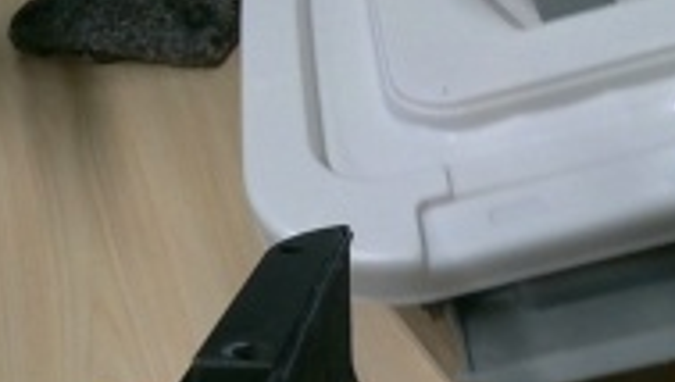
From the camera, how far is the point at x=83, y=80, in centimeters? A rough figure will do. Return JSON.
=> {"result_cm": 48}
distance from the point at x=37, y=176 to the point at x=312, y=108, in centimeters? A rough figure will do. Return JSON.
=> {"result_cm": 29}
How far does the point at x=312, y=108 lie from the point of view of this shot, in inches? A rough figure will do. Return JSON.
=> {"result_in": 7}
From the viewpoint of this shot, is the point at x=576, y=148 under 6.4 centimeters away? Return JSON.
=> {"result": false}
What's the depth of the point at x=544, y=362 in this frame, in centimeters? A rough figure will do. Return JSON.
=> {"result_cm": 15}
